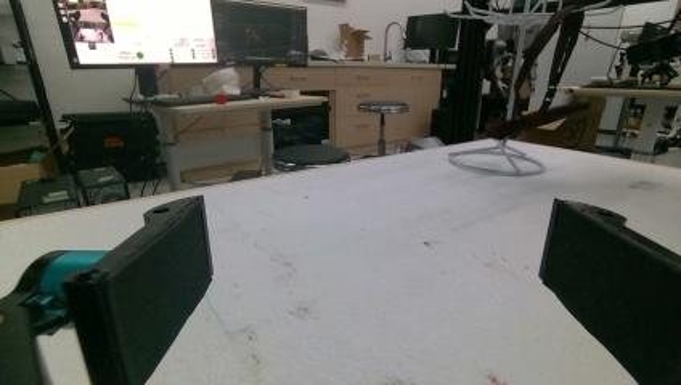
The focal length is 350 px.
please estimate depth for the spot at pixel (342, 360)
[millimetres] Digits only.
212
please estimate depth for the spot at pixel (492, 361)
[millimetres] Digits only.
210
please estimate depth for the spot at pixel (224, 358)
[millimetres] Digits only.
212
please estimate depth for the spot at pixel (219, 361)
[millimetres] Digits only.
210
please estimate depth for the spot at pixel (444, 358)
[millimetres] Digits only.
212
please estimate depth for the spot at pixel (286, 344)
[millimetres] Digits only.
224
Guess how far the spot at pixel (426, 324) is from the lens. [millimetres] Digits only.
239
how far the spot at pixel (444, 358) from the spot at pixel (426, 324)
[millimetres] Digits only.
29
